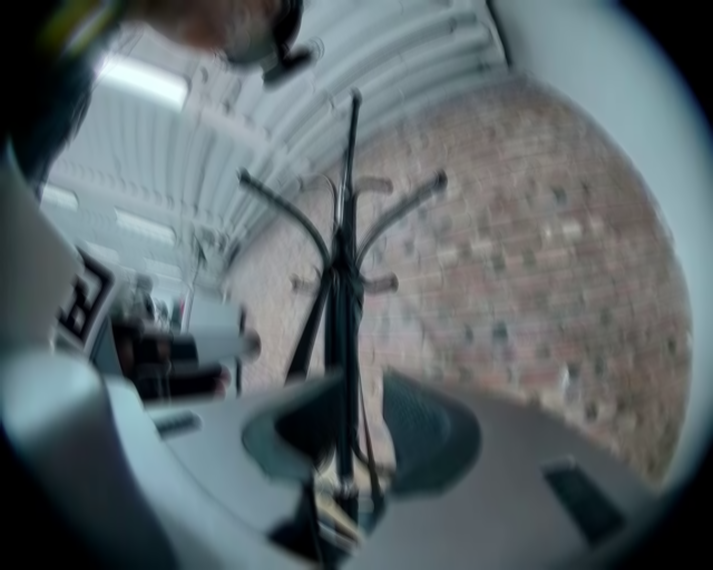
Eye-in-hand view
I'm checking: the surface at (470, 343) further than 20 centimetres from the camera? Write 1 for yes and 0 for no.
1

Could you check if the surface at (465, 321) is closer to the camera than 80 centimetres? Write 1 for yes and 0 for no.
1

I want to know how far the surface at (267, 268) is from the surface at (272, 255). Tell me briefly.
Roughly 12.4 centimetres in a straight line.

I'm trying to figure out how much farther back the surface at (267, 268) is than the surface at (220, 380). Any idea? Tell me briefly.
Estimated 124.5 centimetres.

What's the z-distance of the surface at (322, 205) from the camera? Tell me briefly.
Estimated at 101.1 centimetres.

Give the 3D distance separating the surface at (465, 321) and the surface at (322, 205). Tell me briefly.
About 101.1 centimetres.

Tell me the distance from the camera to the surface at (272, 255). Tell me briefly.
136.8 centimetres or so.

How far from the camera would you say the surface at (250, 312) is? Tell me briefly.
Estimated at 146.2 centimetres.

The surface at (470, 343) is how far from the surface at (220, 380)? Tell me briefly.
I'd say 49.8 centimetres.

